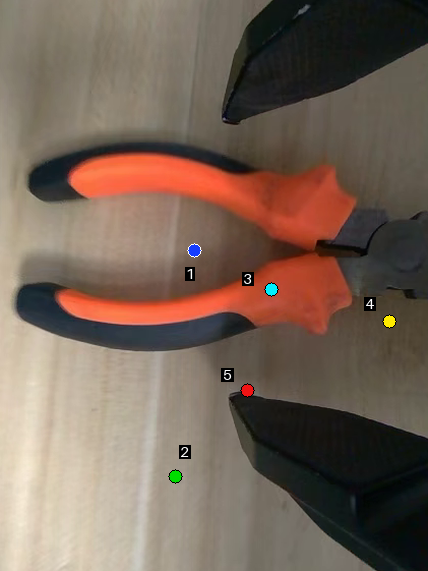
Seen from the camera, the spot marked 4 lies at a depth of 11 centimeters.
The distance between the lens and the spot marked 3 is 10 centimeters.
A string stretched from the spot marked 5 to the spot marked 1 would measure 4 centimeters.
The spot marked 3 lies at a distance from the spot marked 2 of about 6 centimeters.
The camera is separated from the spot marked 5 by 11 centimeters.
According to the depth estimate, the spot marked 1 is 12 centimeters from the camera.
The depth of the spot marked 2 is 12 centimeters.
